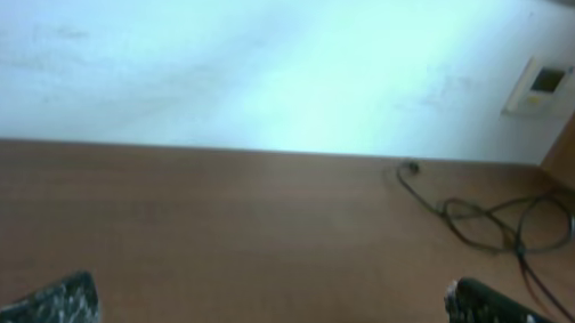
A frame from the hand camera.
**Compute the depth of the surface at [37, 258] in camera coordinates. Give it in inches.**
Approximately 15.0 in

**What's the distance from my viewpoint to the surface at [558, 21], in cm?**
Approximately 76.4 cm

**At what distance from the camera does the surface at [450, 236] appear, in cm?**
Approximately 60.1 cm

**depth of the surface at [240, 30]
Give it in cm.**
Approximately 57.6 cm

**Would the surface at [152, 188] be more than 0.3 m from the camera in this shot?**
Yes

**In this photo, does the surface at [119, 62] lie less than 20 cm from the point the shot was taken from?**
No

